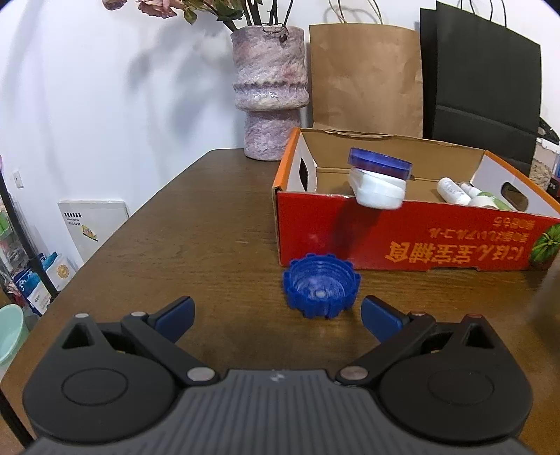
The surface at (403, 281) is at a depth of 19.5 centimeters.
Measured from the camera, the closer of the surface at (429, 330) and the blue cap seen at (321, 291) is the surface at (429, 330).
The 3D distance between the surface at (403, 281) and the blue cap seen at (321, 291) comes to 7.7 centimeters.
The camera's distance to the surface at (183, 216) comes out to 29.9 centimeters.
